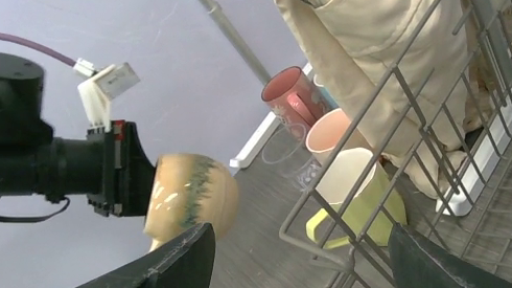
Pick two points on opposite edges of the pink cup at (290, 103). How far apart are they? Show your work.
Real size ≈ 7.9 cm
Opposite edges: (278, 116), (311, 83)
Size in pixels = sqrt((311 - 278)^2 + (116 - 83)^2) = 47 px
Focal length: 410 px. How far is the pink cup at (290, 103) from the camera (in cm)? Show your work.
Depth = focal length * real size / size in pixels = 410 * 7.9 / 47 = 68.9 cm
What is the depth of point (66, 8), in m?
0.65
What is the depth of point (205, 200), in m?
0.41
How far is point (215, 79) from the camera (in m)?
0.82
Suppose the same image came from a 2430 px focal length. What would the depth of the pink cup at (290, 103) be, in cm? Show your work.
Depth = focal length * real size / size in pixels = 2430 * 7.9 / 47 = 408.4 cm
